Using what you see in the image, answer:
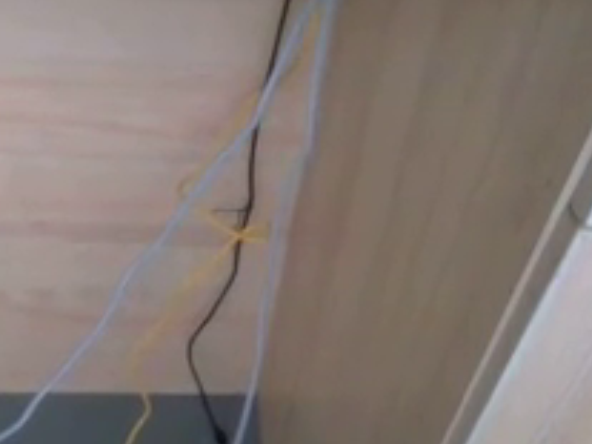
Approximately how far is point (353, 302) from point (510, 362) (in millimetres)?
297

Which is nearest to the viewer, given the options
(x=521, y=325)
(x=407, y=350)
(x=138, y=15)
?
(x=521, y=325)

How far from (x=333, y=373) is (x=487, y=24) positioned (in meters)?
0.42

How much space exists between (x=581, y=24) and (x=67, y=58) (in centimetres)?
57.7

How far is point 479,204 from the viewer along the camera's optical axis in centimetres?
55.8

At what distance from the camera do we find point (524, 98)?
50.5 centimetres

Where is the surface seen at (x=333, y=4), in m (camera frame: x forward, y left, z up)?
(0.864, -0.030, 0.194)

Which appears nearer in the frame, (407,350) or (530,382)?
(530,382)

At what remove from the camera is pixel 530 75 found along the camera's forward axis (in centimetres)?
49.8

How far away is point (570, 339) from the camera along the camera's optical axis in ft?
1.69

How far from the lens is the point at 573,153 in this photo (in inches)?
18.01

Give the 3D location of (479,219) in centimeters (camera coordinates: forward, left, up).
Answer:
(55.7, -10.2, 0.1)

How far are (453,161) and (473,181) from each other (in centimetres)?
3.5

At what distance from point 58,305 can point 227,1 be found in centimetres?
47.5

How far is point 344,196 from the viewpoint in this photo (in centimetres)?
84.1

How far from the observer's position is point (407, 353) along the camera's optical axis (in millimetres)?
669

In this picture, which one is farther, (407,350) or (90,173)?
(90,173)

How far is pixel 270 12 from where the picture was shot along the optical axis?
0.89 meters

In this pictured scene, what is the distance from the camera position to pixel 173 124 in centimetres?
97.4

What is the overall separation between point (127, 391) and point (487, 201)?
854 millimetres

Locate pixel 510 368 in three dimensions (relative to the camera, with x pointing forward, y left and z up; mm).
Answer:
(530, -115, -80)

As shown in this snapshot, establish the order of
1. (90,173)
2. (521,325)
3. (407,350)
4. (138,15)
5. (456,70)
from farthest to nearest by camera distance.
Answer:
1. (90,173)
2. (138,15)
3. (407,350)
4. (456,70)
5. (521,325)
